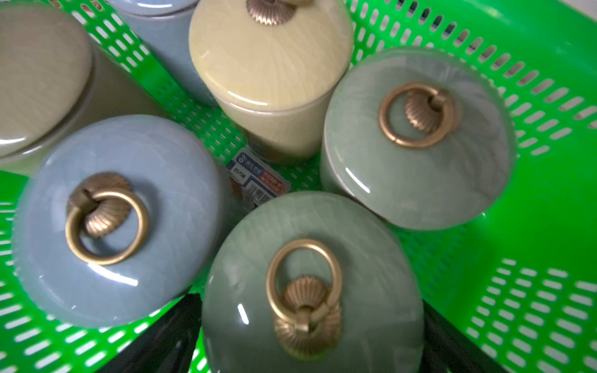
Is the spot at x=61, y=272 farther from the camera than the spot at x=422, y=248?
No
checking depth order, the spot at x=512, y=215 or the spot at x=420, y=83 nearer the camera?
The spot at x=420, y=83
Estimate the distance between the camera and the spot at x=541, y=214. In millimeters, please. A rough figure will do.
Around 130 mm
